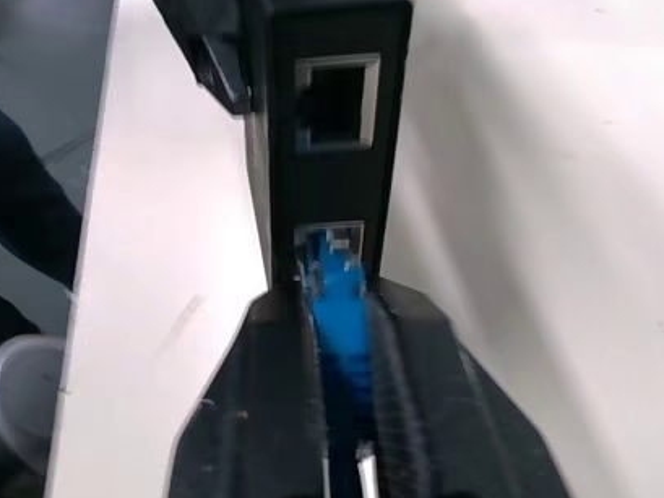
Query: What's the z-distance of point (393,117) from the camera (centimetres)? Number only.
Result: 8.8
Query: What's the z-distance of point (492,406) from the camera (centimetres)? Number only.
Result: 6.9
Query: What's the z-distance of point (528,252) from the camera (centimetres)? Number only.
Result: 19.1
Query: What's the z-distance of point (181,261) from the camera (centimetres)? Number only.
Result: 22.0
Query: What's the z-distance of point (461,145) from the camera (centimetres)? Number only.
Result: 22.0
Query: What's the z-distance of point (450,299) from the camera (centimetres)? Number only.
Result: 18.8
